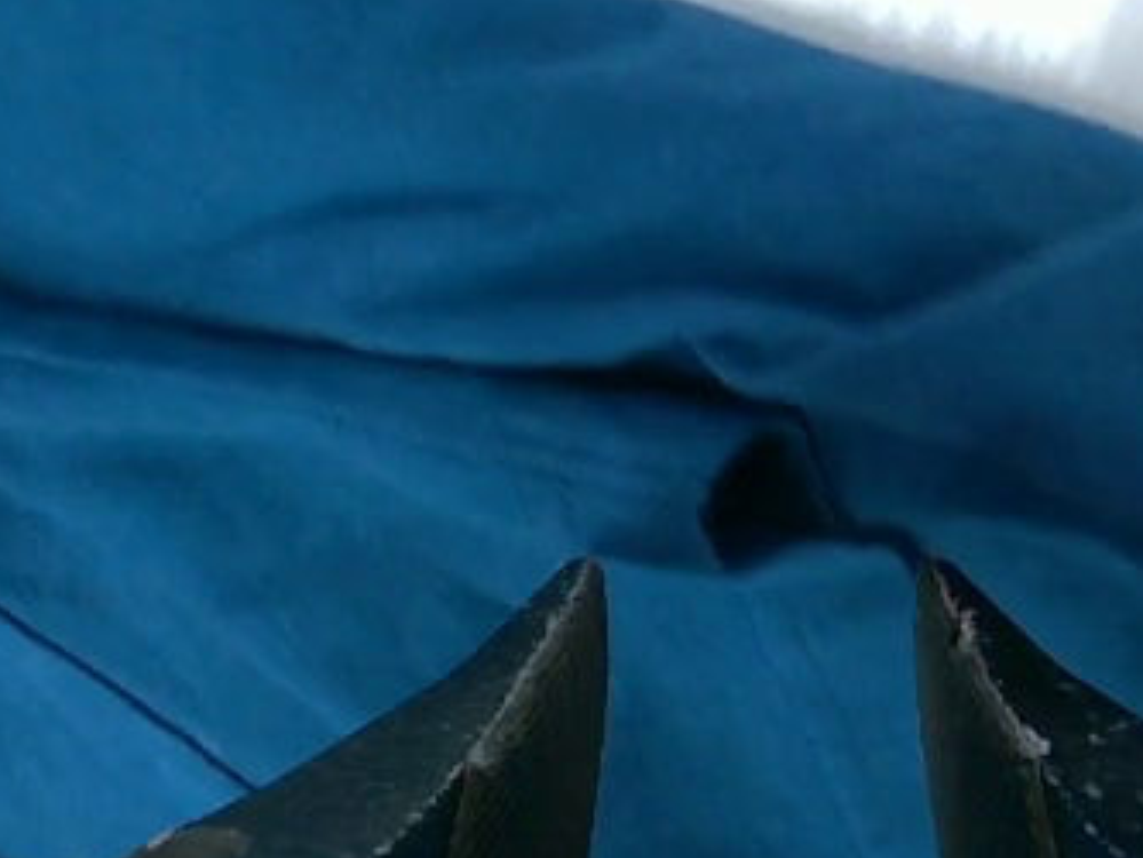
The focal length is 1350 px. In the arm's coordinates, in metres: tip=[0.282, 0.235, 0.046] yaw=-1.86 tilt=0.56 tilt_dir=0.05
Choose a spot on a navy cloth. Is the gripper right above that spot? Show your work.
Navy cloth: at (286, 276)
Where the gripper would land: (788, 526)
Error right in the picture ≈ -0.063 m
Error up in the picture ≈ 0.029 m
Picture right, in the arm's axes = (cos(yaw), sin(yaw)) = (cos(-1.86), sin(-1.86)) = (-0.285, -0.958)
Picture up, in the arm's axes = (-sin(yaw), cos(yaw)) = (0.958, -0.285)
Move = error right × picture right + error up × picture up = -0.063 × (-0.285, -0.958) + 0.029 × (0.958, -0.285) = (0.046, 0.052) m
Target = tip + move = (0.282, 0.235) + (0.046, 0.052) = (0.328, 0.287) m
Length of the move = √(0.046² + 0.052²) = 0.069 m
Lined up (within 0.02 m)? 0.069 ≥ 0.02, so no
